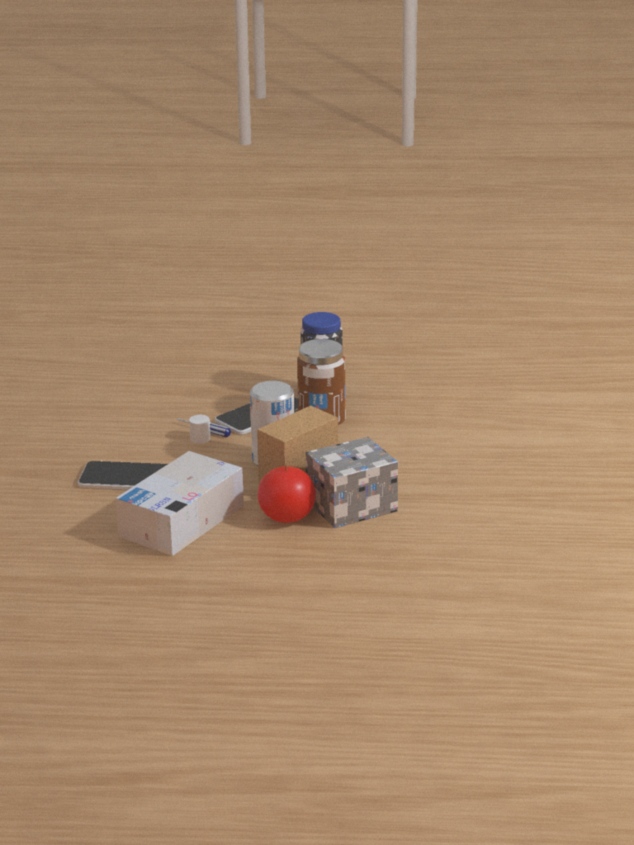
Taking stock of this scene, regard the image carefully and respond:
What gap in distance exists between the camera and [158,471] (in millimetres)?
2536

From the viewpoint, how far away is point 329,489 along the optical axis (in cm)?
249.6

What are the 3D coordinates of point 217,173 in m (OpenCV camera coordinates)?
(-0.222, -0.556, 3.920)

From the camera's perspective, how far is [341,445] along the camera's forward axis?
2562mm

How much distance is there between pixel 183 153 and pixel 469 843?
244.7cm

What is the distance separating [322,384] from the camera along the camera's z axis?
2747 millimetres

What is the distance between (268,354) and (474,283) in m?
0.493

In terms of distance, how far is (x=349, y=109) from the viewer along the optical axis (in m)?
4.347

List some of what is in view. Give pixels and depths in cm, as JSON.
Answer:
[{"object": "box", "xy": [353, 481], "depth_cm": 249.2}]

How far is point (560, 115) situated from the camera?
428.1cm

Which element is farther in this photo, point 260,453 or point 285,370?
point 285,370

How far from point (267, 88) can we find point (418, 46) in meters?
0.570

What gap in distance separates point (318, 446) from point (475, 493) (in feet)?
0.798

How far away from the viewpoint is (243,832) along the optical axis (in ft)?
6.315

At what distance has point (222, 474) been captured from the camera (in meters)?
2.526

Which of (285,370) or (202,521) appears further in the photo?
(285,370)

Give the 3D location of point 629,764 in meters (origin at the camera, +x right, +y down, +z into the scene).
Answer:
(0.360, 0.394, 2.022)

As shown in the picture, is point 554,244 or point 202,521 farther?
point 554,244
